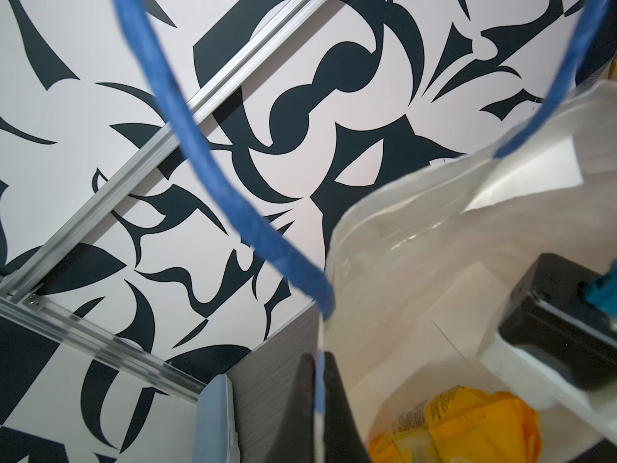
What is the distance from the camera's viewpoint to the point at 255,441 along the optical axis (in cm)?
44.0

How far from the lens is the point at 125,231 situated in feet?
1.41

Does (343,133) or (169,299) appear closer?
(343,133)

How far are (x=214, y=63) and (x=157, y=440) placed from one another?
2.048 feet

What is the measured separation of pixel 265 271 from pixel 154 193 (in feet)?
0.78

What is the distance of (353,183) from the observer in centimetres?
49.6

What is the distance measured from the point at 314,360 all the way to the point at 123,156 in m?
0.43

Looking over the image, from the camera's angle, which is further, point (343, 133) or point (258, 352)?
point (258, 352)

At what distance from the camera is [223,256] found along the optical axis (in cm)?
49.3

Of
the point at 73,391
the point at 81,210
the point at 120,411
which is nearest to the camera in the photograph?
the point at 81,210

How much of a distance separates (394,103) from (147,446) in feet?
2.38

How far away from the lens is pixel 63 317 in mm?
454

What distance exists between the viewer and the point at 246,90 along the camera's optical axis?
39.1 centimetres

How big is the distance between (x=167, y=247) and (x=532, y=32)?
74.9cm

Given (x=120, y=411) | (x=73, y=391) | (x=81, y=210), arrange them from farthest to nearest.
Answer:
1. (x=120, y=411)
2. (x=73, y=391)
3. (x=81, y=210)

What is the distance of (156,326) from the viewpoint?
0.52m

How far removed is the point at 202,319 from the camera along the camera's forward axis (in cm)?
53.8

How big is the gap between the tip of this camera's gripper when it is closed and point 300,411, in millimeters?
28

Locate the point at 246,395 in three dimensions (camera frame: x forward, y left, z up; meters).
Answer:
(0.514, 0.119, -0.299)

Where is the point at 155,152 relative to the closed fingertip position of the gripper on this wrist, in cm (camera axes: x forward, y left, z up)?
(28.0, 22.5, 15.7)

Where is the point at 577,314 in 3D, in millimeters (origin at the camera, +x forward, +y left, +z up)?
(87, -92, -26)

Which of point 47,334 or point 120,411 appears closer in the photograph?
point 47,334

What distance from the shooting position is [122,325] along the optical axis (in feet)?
1.63

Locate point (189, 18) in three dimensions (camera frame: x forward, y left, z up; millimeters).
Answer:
(339, 160, 267)

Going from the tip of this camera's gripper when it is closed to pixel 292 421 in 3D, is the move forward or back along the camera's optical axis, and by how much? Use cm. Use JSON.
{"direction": "back", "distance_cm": 3.1}

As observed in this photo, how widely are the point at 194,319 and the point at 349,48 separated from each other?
1.785 feet

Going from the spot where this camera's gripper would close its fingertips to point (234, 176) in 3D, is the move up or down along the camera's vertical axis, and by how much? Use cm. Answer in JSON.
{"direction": "up", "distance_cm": 13.5}
